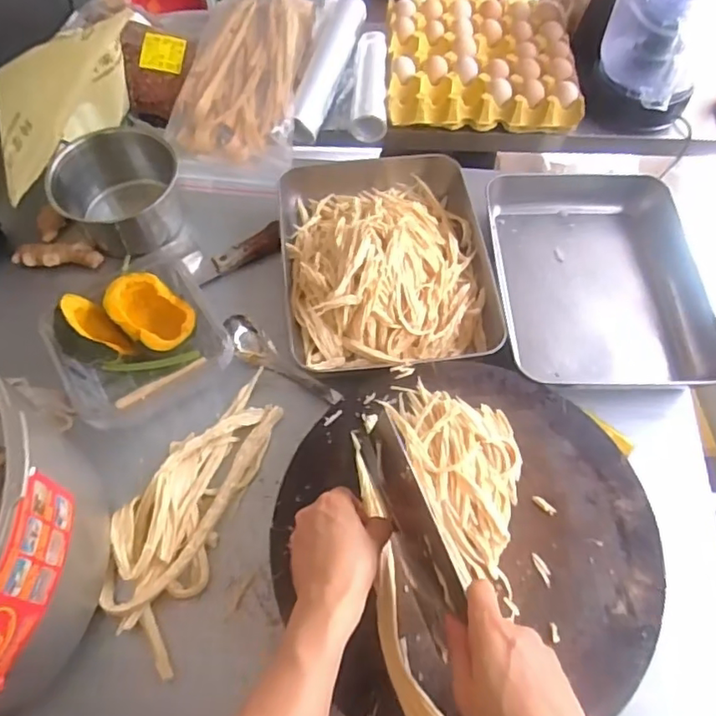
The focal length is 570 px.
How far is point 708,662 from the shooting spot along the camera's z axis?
0.550m

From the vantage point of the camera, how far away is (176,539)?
551mm

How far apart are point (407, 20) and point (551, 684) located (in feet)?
3.190

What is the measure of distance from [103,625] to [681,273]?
732mm

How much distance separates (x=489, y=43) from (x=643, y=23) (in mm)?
241

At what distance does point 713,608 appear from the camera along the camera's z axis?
56.0cm

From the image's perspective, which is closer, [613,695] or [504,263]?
[613,695]

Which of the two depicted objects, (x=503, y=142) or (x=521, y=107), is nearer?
(x=521, y=107)

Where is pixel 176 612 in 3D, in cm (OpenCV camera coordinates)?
(-16.9, 23.8, 53.7)

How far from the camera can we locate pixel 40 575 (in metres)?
0.412

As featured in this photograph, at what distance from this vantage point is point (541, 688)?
34.4 cm

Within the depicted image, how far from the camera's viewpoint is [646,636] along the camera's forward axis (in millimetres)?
483

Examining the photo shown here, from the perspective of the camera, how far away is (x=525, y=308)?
695 millimetres

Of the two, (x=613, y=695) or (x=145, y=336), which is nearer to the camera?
(x=613, y=695)

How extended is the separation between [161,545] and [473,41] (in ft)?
2.873

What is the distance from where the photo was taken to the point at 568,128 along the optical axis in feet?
2.917

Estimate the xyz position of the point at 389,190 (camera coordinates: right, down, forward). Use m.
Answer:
(0.042, -0.226, 0.773)

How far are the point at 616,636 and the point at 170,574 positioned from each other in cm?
39.6

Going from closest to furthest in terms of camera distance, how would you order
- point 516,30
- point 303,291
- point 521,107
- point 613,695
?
point 613,695 → point 303,291 → point 521,107 → point 516,30

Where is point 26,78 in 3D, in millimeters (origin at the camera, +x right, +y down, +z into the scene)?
(-389, -328, 674)

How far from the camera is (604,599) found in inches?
19.51

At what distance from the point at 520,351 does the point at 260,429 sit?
1.018 feet

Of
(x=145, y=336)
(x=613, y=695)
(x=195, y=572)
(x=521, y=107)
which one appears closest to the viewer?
(x=613, y=695)
